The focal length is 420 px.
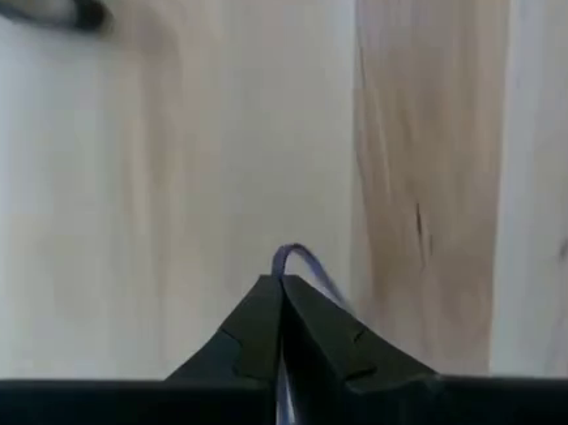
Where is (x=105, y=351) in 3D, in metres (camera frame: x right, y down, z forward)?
(-0.068, 0.053, 0.154)

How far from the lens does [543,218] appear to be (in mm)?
132

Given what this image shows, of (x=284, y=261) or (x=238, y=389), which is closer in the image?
(x=238, y=389)

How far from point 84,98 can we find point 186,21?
4.6 centimetres

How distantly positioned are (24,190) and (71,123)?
0.108 ft

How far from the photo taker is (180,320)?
0.489 feet

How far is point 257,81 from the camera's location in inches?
5.47

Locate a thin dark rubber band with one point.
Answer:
(297,260)

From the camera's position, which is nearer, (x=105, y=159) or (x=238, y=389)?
(x=238, y=389)

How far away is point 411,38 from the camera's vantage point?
132mm

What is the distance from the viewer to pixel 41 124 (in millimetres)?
149

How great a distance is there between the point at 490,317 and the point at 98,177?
0.457 ft

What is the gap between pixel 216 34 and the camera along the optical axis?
0.139m

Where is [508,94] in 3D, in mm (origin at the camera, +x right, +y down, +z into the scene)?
(65, -35, 131)

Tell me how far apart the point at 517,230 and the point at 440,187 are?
1.01 inches

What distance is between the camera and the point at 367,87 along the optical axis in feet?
0.443

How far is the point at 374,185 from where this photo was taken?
0.451ft

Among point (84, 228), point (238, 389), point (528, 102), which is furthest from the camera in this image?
point (84, 228)
